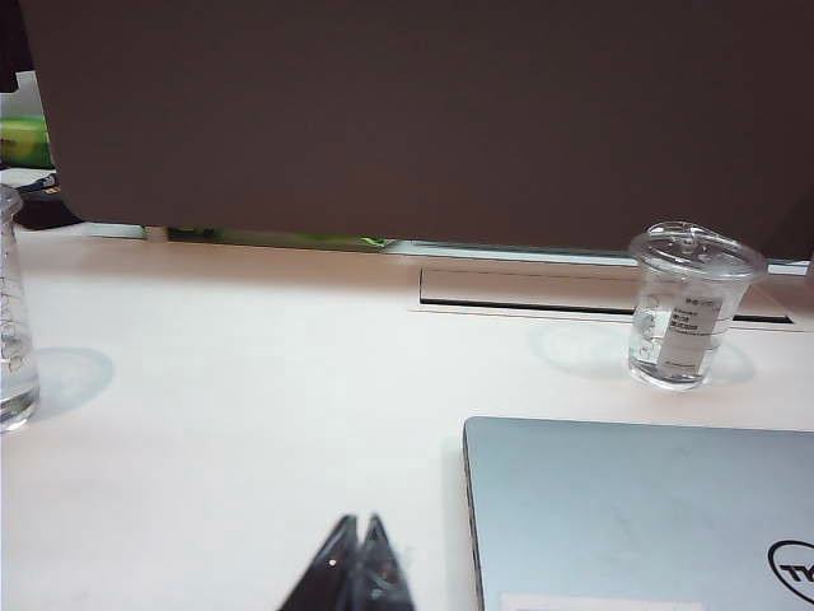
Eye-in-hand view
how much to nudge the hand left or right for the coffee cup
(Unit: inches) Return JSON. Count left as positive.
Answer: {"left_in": -8.0}
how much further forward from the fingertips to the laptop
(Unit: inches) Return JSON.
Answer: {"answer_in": 6.1}
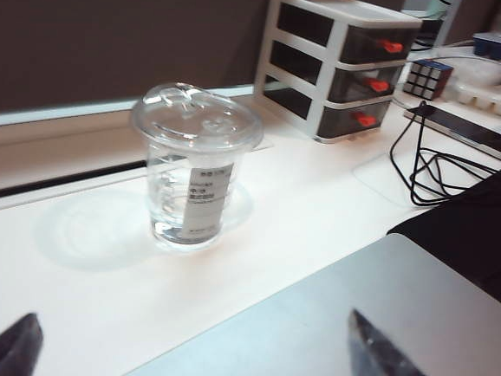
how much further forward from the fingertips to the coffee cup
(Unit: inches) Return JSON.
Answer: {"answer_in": 6.6}
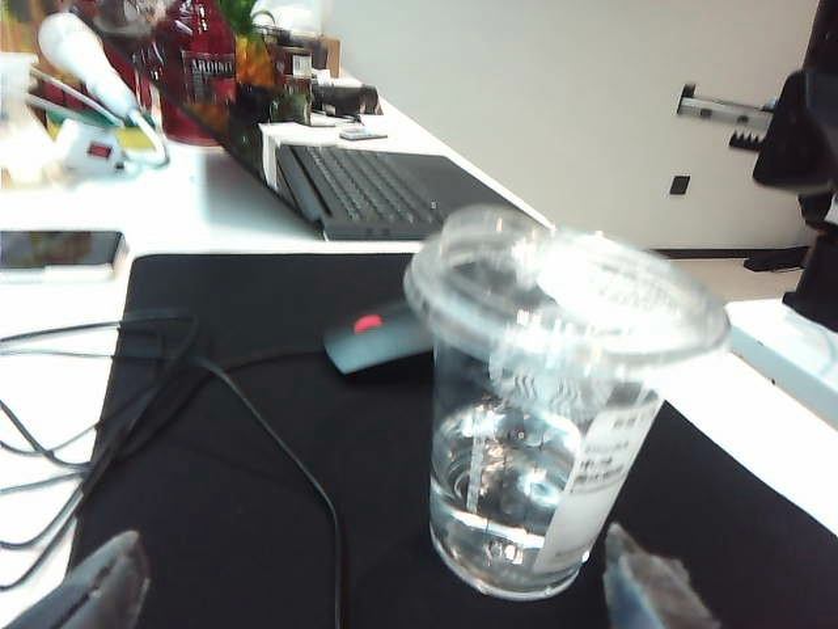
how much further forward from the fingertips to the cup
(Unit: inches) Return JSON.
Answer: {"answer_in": 2.4}
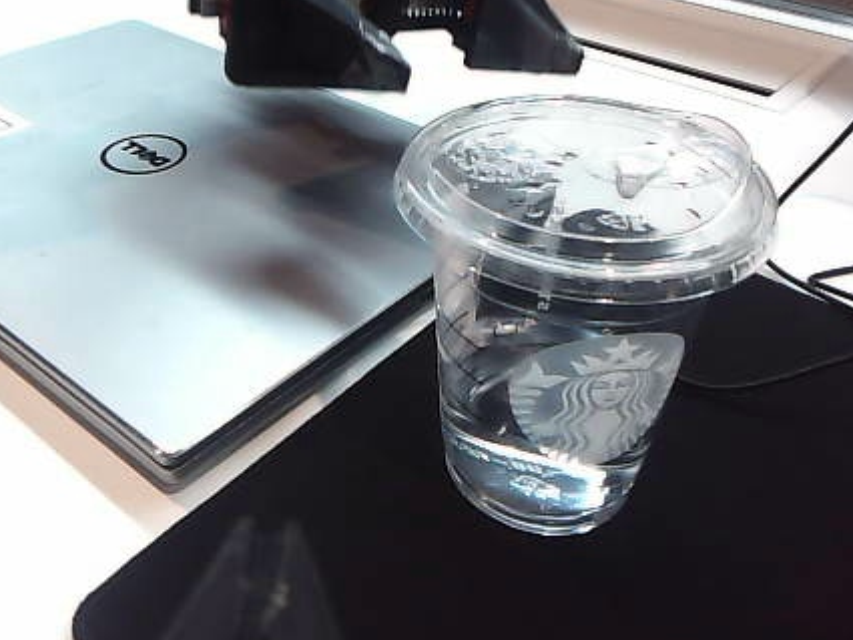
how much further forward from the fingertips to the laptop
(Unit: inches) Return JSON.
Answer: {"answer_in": 9.4}
